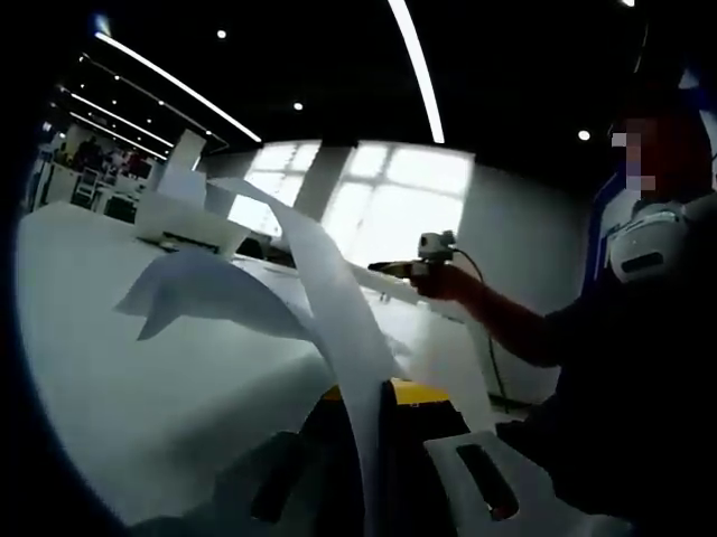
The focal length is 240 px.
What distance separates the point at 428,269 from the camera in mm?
505

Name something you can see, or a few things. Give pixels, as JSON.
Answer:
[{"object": "table", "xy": [101, 336]}]
